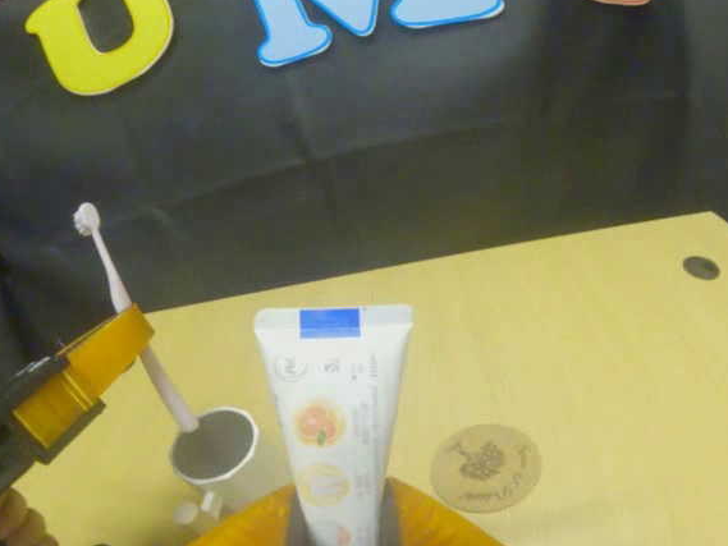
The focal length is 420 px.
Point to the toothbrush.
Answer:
(163, 388)

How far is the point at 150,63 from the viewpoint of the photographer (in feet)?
1.733

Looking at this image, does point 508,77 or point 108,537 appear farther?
point 508,77

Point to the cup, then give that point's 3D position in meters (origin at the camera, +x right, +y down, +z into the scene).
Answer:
(213, 448), at (-0.118, 0.156, 0.281)

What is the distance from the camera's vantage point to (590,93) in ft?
1.611

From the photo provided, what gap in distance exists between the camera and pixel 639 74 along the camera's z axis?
459 mm

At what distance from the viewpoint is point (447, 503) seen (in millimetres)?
275

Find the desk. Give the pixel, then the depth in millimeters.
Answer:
(669, 394), 296 millimeters

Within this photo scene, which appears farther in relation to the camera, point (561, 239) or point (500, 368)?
point (561, 239)

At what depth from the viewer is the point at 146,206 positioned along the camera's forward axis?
66.2cm

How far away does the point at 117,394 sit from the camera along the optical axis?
491 mm

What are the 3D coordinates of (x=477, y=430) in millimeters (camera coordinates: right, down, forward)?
(104, 158, 334)

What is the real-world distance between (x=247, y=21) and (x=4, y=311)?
2.928 ft

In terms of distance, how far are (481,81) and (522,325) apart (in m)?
0.380

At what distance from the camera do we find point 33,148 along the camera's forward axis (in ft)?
1.942

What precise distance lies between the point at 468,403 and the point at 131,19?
0.804 m

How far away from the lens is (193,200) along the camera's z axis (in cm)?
65.5

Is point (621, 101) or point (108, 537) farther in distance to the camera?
point (621, 101)

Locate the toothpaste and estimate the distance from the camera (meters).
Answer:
(333,445), 0.100 meters

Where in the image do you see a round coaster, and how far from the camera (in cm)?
(486, 467), 29.8 cm

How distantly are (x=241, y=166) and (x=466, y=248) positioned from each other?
392 millimetres

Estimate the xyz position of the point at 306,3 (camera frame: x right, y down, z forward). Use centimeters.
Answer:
(-7.4, -45.1, 47.6)
